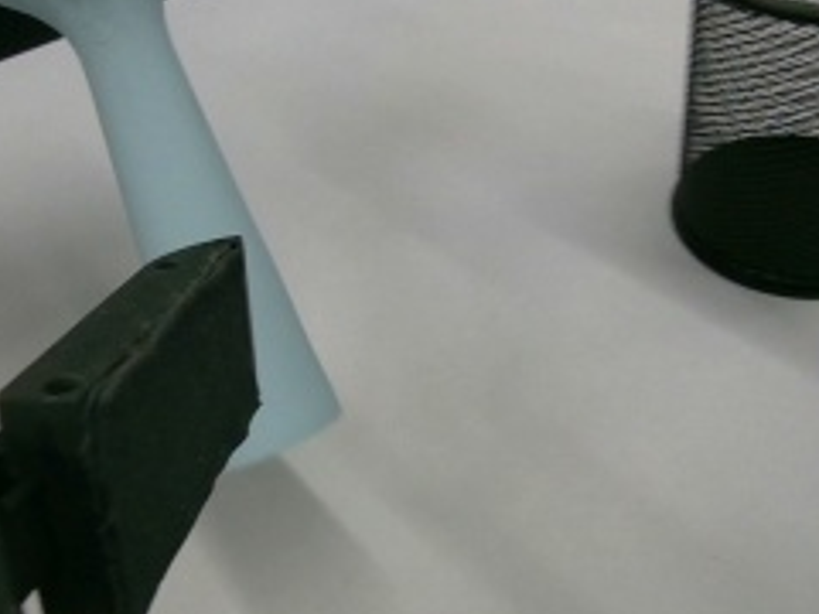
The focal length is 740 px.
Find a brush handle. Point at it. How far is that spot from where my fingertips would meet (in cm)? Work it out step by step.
Where the fingertips would meet: pixel (538, 271), depth ≈ 11.2 cm
Brush handle: pixel (185, 206), depth ≈ 15.4 cm
Forward = object depth - fingertip depth = 15.4 - 11.2 = 4.2 cm
Right of the fingertips ≈ -7.0 cm
Down from the fingertips ≈ -1.1 cm
Straight-line distance = √(forward² + right² + down²) = √(4.2² + (-7.0)² + (-1.1)²) = 8.2 cm
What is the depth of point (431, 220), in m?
0.284
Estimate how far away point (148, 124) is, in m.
0.157
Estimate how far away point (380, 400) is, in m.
0.222
